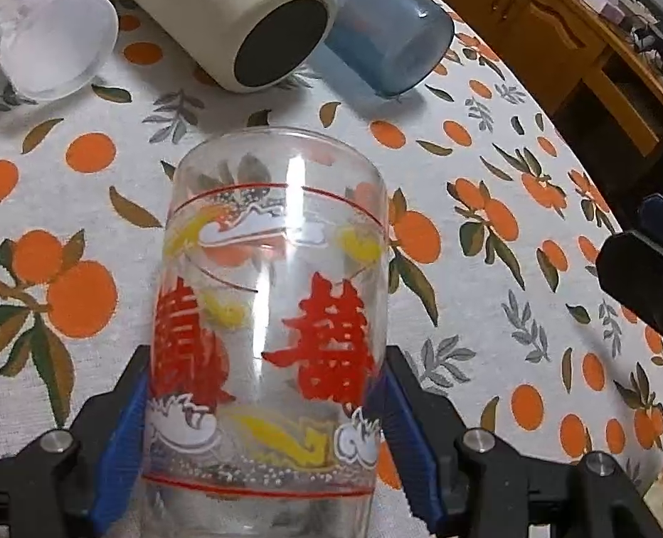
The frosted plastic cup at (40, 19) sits 121 millimetres from the camera.
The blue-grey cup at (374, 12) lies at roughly 201 millimetres from the camera.
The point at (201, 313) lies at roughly 86 millimetres from the camera.
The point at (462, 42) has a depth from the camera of 342 millimetres.
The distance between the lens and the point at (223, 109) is 191 millimetres.
